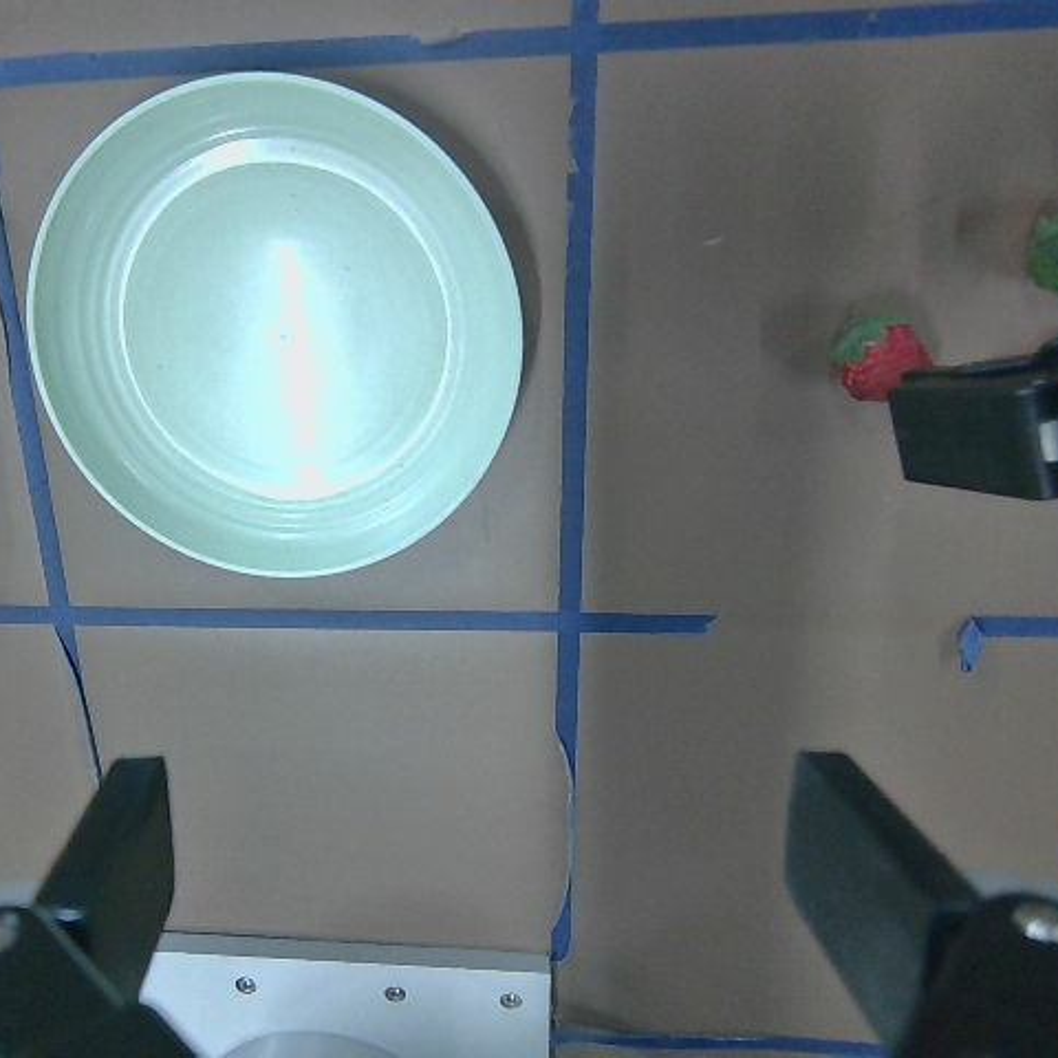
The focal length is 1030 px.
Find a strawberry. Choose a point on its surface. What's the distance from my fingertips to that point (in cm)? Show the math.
Where the fingertips would meet: pixel (477, 775), depth ≈ 15.9 cm
Strawberry: pixel (873, 353), depth ≈ 37.8 cm
Forward = object depth − fingertip depth = 37.8 − 15.9 = 21.9 cm
Right of the fingertips ≈ 16.1 cm
Down from the fingertips ≈ -10.2 cm
Distance = √(forward² + right² + down²) = √(21.9² + 16.1² + (-10.2)²) = 29.0 cm
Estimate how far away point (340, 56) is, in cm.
38.6
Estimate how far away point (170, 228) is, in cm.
41.0
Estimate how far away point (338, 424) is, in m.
0.43
